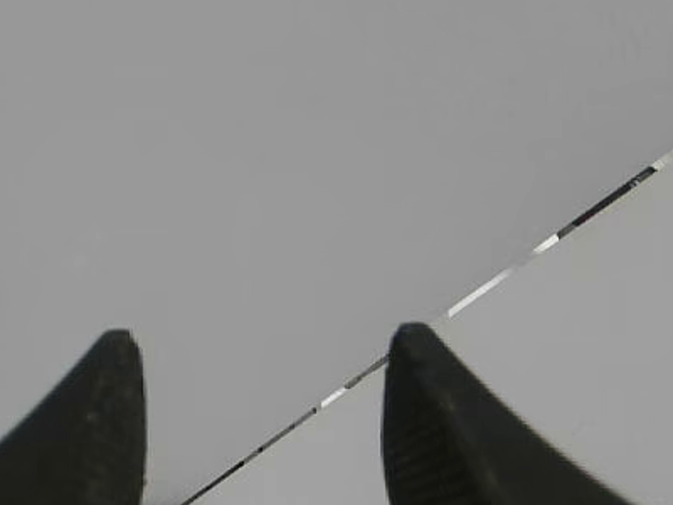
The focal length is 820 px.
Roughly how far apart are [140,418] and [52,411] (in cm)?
2.1

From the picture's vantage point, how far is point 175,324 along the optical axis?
0.37 m

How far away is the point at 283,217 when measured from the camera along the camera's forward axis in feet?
1.08

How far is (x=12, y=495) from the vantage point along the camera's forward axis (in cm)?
7.7

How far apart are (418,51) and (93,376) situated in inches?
8.03

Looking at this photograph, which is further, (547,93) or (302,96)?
(547,93)

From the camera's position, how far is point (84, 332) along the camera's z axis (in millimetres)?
352

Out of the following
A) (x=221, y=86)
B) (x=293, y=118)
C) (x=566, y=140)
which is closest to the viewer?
(x=221, y=86)

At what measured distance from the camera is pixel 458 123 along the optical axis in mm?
317

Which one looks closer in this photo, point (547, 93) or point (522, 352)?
point (547, 93)

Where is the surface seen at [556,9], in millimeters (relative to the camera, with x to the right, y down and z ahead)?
(74, -82, 284)

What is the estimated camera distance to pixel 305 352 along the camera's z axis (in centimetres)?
42.6

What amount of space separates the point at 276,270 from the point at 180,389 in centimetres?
10.1

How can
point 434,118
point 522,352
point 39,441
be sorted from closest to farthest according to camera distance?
1. point 39,441
2. point 434,118
3. point 522,352

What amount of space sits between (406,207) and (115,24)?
6.27 inches

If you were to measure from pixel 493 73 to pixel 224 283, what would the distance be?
0.464 ft

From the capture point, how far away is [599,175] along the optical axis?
1.247 feet

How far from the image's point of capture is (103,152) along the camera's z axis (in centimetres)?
26.9

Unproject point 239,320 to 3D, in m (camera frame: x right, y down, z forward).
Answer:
(-0.045, 0.032, 0.382)

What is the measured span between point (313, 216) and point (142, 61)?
0.368ft

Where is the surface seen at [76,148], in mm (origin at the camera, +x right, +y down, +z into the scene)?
(-85, -34, 264)

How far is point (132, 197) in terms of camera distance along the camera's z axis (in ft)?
0.96
